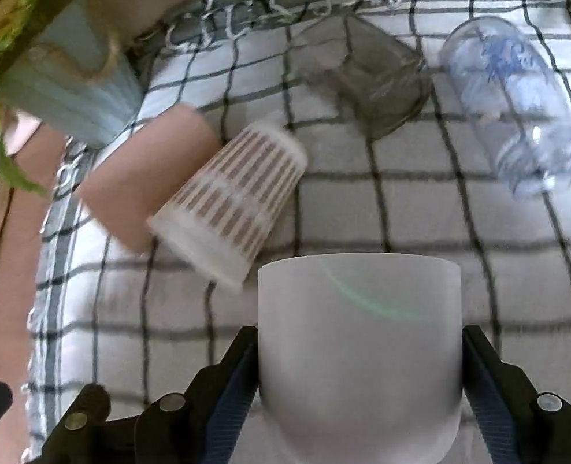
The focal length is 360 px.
nearer the camera, pixel (330, 306) or pixel (170, 216): pixel (330, 306)
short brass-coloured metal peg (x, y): not in this picture
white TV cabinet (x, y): not in this picture
Distance (the frosted white cup @ (359, 363), pixel (424, 180)): 16.9 centimetres
